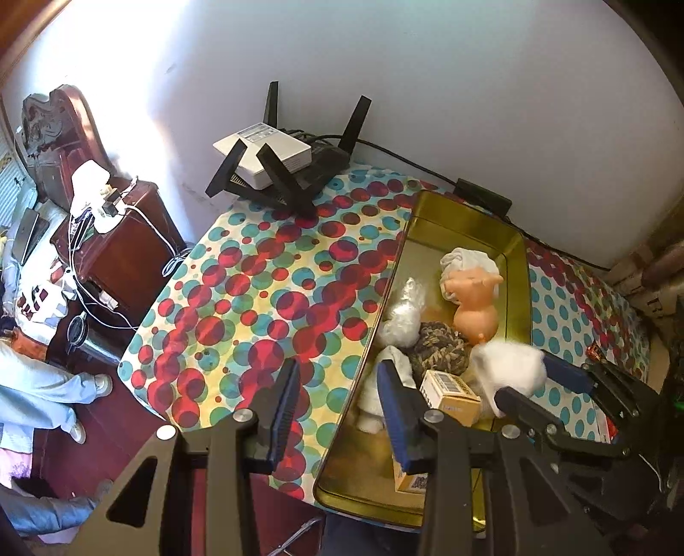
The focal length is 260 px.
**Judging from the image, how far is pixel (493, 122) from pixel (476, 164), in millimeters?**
79 mm

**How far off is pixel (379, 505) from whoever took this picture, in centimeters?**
17.3 cm

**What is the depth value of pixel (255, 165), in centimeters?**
27.7 cm

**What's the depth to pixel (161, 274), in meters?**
0.843 m

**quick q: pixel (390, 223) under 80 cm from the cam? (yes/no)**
yes

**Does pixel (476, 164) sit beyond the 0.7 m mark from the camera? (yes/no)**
no

